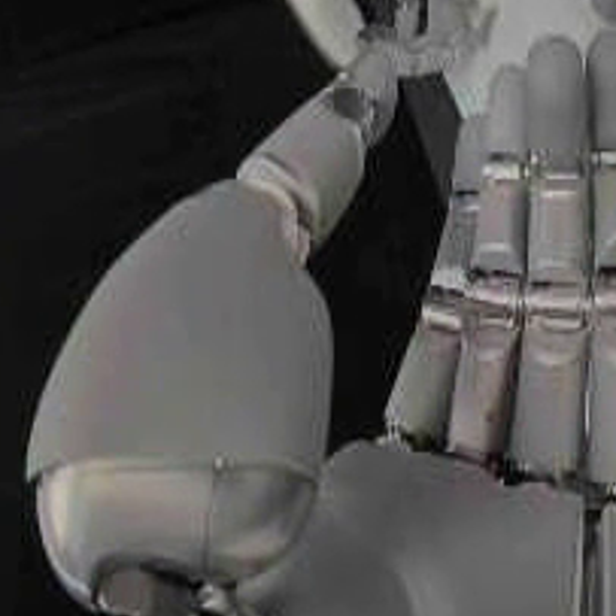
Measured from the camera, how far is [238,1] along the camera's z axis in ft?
4.590

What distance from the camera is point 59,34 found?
53.42 inches

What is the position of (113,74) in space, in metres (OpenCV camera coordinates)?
(-0.740, -0.655, 1.355)

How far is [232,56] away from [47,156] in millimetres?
706

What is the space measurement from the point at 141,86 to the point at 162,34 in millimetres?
237

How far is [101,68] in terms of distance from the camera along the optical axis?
137.7cm

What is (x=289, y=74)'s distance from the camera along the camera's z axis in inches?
49.76

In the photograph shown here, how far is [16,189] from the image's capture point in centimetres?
120.4

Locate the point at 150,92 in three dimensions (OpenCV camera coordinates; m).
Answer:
(-0.554, -0.565, 1.293)

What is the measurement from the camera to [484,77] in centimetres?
29.7

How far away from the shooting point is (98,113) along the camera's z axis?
4.234 ft

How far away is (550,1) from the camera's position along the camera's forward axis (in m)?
0.185

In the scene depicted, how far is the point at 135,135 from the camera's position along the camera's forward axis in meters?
1.230

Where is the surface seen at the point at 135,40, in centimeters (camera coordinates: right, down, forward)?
(-69.9, -79.5, 141.0)
